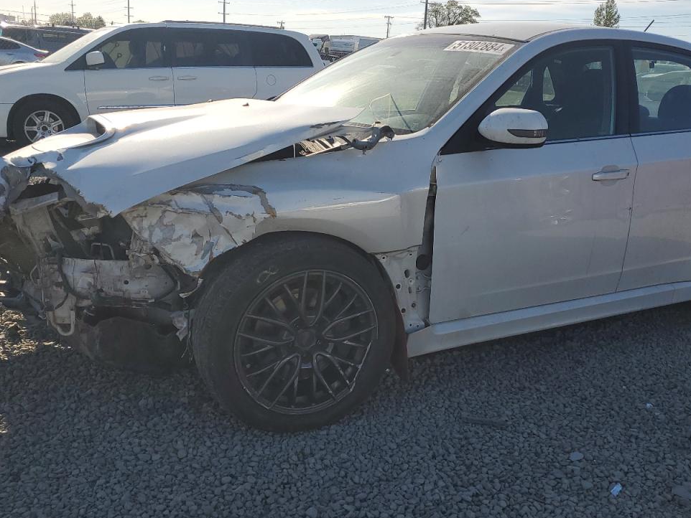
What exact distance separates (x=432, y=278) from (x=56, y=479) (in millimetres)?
1744

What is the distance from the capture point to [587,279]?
3.66 m

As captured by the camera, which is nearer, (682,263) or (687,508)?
(687,508)

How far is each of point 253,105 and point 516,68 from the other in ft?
4.61

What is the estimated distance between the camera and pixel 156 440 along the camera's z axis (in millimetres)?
3053

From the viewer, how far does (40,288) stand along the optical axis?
9.94 feet

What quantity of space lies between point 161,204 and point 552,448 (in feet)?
6.43

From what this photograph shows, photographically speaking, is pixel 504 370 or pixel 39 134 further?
pixel 39 134

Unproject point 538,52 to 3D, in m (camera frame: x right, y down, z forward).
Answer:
(0.98, -1.05, 3.46)

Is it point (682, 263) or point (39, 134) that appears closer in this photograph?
point (682, 263)

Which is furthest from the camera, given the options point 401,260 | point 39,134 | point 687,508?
point 39,134

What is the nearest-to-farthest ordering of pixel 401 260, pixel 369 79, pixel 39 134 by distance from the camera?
pixel 401 260 < pixel 369 79 < pixel 39 134

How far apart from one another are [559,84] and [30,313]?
9.22ft

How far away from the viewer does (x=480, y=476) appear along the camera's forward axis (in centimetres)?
284

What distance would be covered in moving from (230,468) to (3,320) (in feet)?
6.85

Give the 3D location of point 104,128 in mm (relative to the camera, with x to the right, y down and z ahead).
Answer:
(-1146, -623, 3392)

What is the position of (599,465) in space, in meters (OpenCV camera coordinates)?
(1.08, 0.88, 2.93)

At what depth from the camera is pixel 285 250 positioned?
289 cm

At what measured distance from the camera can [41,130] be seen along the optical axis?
9785 mm

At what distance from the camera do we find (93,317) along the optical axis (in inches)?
121

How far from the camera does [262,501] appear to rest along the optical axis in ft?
8.83

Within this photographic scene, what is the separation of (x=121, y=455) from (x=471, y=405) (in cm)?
160

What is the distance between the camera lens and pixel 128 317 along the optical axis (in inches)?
121
